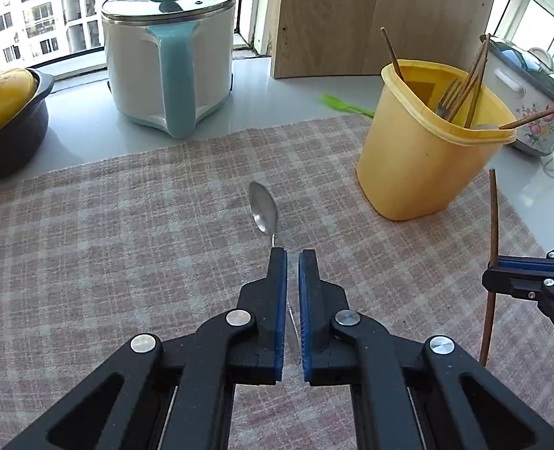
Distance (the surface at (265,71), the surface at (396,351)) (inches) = 19.1
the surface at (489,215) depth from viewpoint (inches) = 13.5
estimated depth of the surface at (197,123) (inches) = 14.3
